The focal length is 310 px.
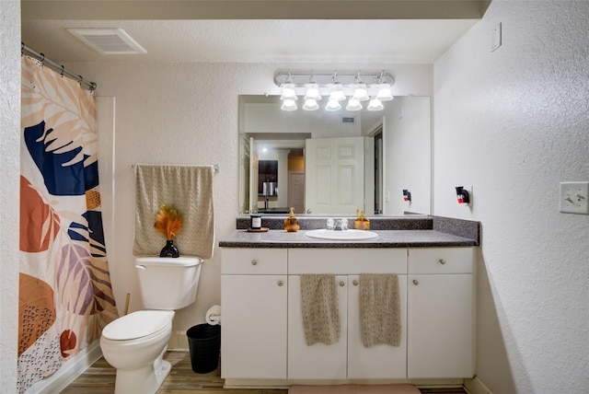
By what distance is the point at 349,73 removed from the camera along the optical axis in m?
2.25

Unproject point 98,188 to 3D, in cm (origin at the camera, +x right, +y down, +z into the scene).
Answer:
(-143, -6, 224)

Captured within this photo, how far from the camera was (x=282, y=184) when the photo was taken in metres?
2.30

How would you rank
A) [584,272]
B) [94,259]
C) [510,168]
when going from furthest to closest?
[94,259] > [510,168] > [584,272]

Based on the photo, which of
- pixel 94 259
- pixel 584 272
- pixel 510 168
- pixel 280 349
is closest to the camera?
pixel 584 272

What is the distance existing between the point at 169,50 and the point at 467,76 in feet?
6.26

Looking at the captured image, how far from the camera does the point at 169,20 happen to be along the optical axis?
5.62 feet

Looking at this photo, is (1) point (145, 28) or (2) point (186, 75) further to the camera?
(2) point (186, 75)

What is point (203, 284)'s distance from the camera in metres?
2.26

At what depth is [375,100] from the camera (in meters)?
2.26

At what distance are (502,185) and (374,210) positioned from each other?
0.91 m

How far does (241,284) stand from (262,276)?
0.42 ft

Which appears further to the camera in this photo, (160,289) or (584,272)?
(160,289)

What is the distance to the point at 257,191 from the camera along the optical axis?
90.7 inches

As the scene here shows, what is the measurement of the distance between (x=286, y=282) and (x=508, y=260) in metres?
1.13

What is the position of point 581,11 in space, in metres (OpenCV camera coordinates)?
(1.03, -0.67, 1.10)

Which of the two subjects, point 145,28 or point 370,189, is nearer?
point 145,28

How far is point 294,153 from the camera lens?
229 cm

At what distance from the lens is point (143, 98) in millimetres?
2258

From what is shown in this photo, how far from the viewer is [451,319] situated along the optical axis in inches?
69.1

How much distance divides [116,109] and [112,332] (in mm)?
1547

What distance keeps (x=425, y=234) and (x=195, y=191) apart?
1.63 metres

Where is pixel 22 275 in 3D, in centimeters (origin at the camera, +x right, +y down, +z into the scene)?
(-140, 40, 157)
